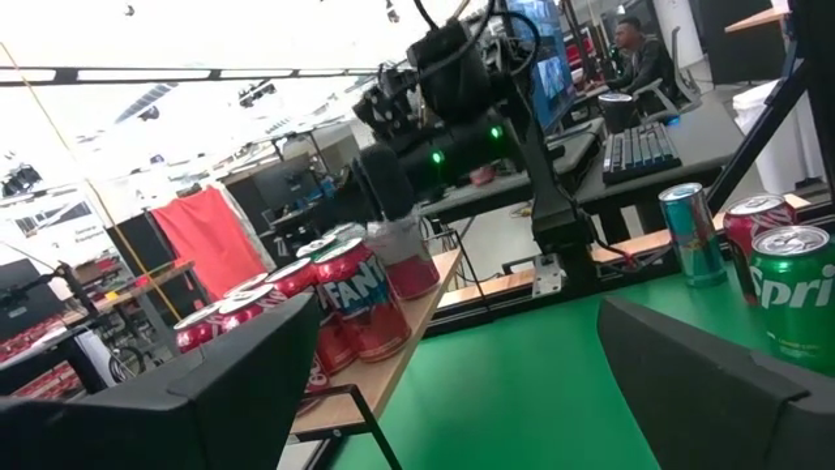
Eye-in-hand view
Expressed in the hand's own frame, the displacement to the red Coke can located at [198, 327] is 22.5 cm to the left, 16.2 cm down and 25.3 cm forward.
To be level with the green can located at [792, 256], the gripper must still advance 23.5 cm.
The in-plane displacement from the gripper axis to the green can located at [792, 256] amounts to 30.6 cm to the right and 8.1 cm down.
